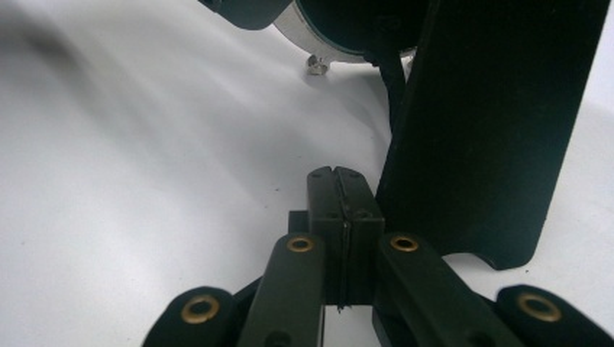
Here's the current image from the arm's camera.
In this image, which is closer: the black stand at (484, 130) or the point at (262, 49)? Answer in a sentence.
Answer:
Of the point at (262, 49) and the black stand at (484, 130), the one nearer the lens is the black stand at (484, 130).
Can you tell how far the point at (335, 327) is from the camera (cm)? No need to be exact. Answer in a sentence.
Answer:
The distance between the lens and the point at (335, 327) is 10 cm.
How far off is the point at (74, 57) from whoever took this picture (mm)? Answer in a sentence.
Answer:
Relative to the camera, the point at (74, 57) sits at a depth of 166 mm.
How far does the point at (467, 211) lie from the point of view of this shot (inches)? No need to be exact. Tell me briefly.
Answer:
The depth of the point at (467, 211) is 4 in.
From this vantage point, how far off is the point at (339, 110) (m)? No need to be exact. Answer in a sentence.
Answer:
The estimated depth of the point at (339, 110) from the camera is 0.16 m.
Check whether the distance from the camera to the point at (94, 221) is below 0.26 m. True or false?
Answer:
True.
